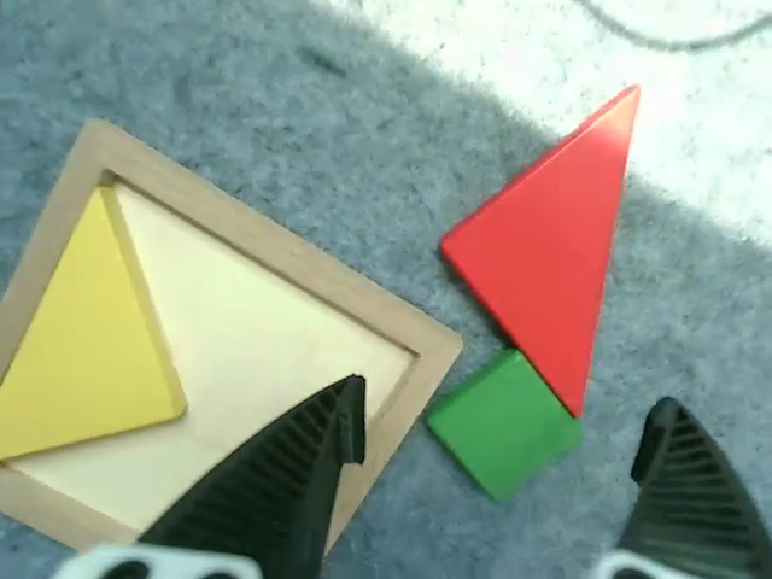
Input: How far should the jaws open to grab the green square?
Output: Roughly 3.6cm
Input: How far is the green square at [504, 423] to the red triangle at [548, 240]?
Output: Roughly 5.7cm
Input: distance camera the green square
Output: Roughly 16.5cm
